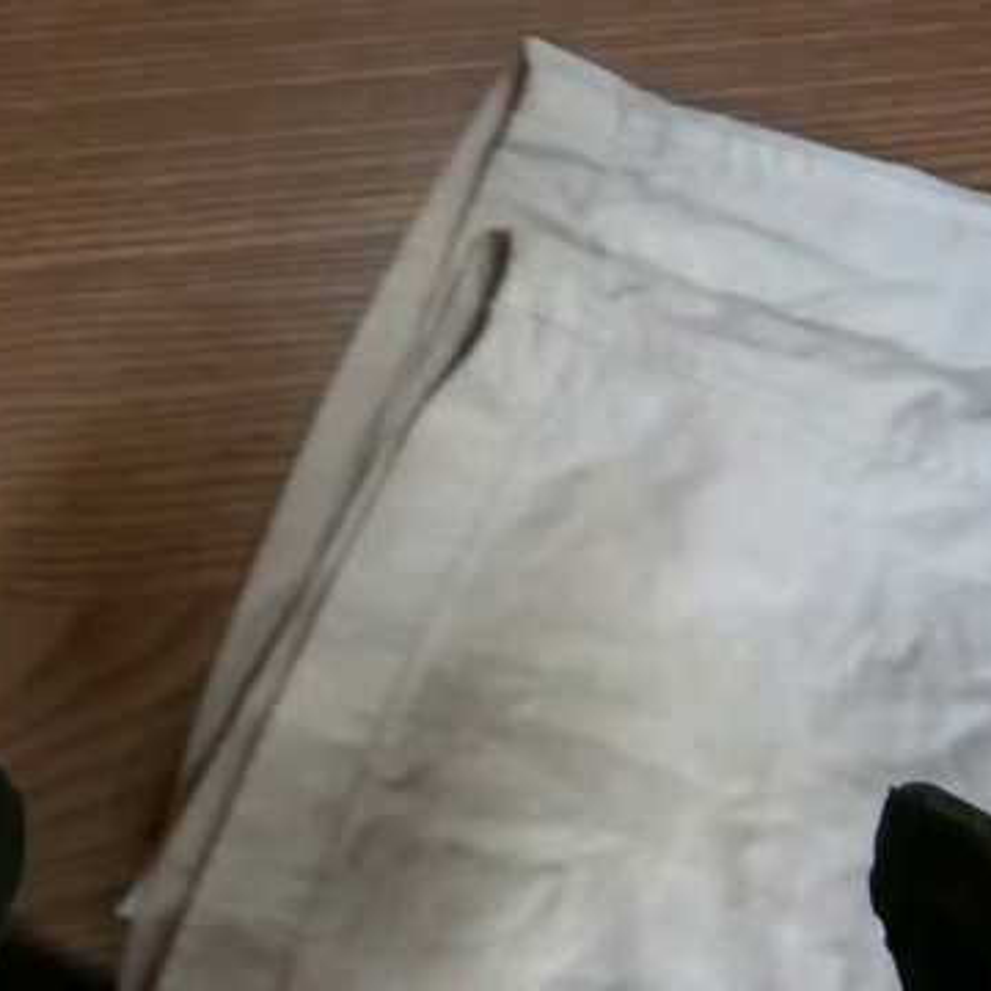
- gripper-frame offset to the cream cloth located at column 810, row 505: right: 4.0 inches; down: 1.6 inches; forward: 6.2 inches
